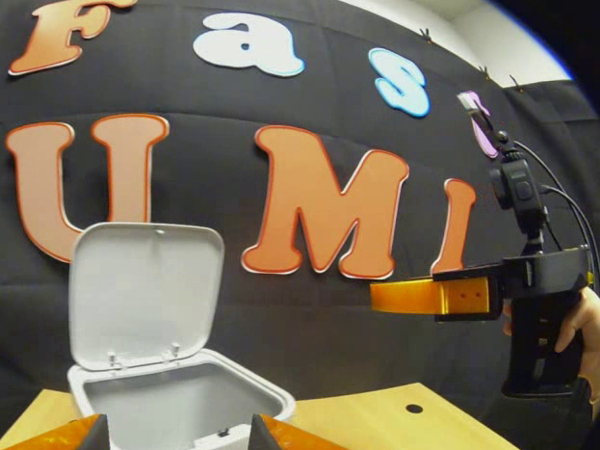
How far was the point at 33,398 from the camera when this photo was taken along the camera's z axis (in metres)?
0.423

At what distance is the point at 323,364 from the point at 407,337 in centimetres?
28.2

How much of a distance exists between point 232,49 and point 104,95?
29.0cm

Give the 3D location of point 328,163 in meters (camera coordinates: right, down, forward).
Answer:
(0.066, -0.142, 0.627)

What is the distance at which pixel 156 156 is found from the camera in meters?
0.499

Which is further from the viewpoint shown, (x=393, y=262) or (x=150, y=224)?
(x=393, y=262)

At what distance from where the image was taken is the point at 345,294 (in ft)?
2.266

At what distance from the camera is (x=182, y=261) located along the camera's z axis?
1.204ft

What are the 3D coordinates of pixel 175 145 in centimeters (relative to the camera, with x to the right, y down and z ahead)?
(-21.0, -17.2, 51.4)

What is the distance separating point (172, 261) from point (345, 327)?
1.644 feet

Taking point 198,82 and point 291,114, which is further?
point 291,114

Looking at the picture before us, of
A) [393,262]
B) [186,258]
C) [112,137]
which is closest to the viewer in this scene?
[186,258]

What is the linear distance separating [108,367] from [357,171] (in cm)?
61.4

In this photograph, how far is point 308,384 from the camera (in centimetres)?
71.4

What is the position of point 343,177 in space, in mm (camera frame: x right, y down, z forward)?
(96, -112, 647)

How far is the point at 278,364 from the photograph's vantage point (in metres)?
0.663

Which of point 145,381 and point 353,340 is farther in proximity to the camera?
point 353,340

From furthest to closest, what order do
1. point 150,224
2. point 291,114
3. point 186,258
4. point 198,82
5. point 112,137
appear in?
point 291,114 → point 198,82 → point 112,137 → point 186,258 → point 150,224

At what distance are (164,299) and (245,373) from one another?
0.526 ft

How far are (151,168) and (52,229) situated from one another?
0.761 ft

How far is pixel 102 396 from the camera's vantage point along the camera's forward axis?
0.274m

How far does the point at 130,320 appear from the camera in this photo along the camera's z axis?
318 millimetres

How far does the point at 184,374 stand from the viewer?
14.96 inches
